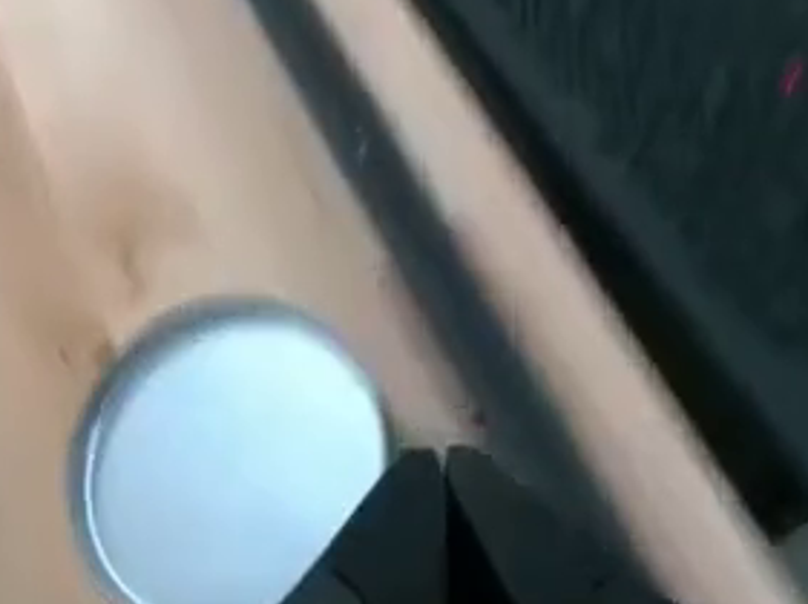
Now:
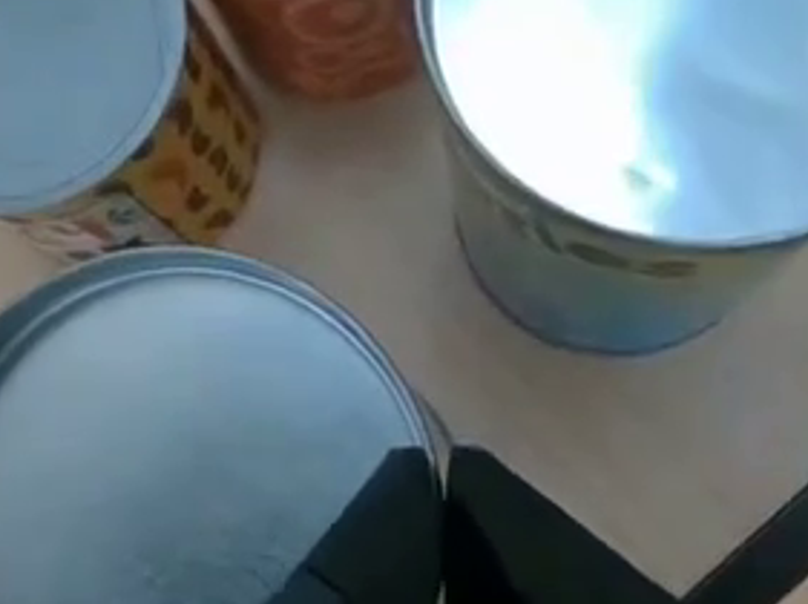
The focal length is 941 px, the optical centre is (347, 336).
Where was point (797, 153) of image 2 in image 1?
out of view
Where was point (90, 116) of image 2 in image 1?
out of view
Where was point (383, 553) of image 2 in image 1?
on the gripper
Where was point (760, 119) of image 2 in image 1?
out of view
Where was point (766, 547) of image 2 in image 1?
out of view
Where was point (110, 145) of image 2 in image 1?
out of view
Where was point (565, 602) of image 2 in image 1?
on the gripper
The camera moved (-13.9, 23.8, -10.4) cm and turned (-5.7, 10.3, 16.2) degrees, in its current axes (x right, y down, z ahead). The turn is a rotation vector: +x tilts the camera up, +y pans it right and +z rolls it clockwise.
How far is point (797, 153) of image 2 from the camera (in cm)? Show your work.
In image 1: out of view, so can't triangulate
Estimated depth ≈ 15.5 cm
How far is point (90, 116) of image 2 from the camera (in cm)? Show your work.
In image 1: out of view, so can't triangulate
Estimated depth ≈ 22.8 cm
